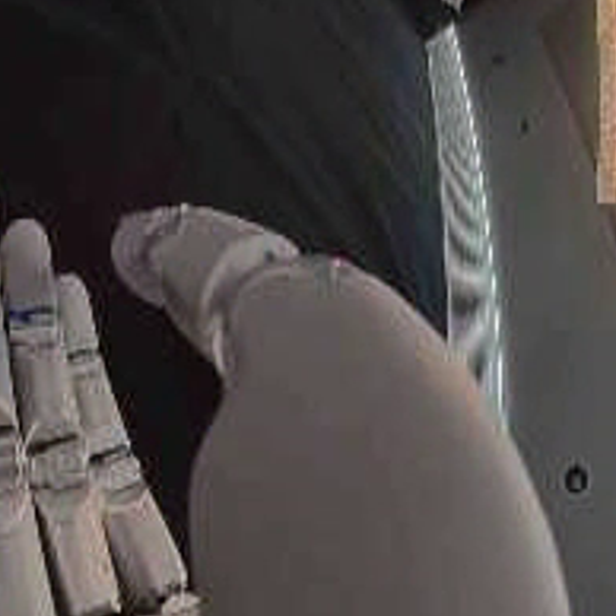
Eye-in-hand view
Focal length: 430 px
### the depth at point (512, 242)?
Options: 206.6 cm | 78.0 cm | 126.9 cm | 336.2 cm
206.6 cm

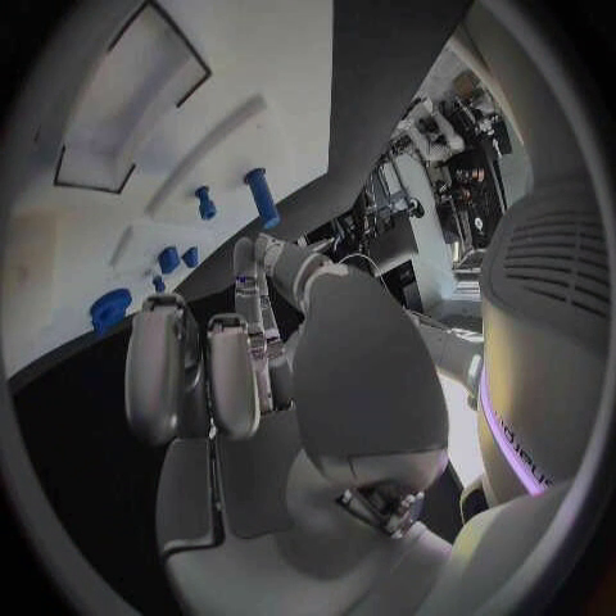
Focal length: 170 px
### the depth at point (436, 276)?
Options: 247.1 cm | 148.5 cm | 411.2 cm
247.1 cm

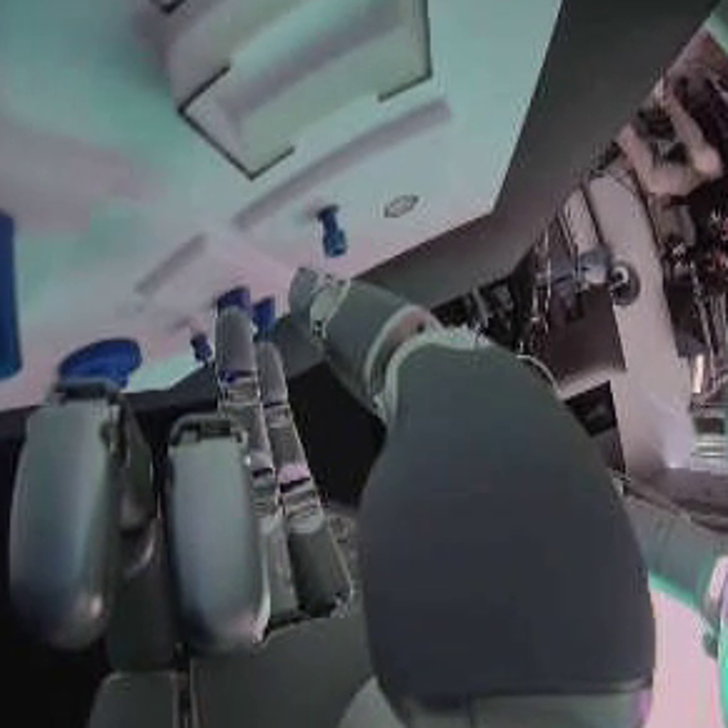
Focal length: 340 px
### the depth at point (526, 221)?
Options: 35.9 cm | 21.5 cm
35.9 cm

